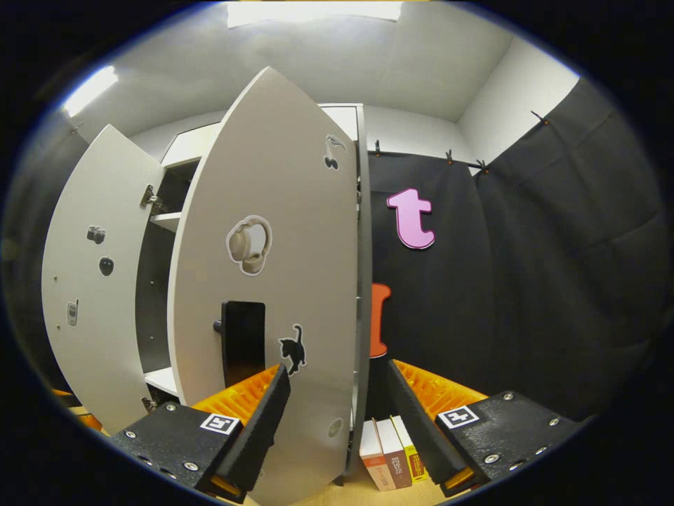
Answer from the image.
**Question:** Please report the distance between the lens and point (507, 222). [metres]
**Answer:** Roughly 0.691 metres from the viewpoint.

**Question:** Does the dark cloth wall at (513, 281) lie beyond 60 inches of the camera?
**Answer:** no

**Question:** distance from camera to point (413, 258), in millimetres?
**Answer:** I'd estimate 785 millimetres.

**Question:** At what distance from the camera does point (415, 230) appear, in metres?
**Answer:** I'd say 0.811 metres.

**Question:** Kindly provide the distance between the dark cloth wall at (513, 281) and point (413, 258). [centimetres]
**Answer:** My estimate is 40.7 centimetres.

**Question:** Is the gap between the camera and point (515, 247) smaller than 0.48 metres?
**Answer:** no

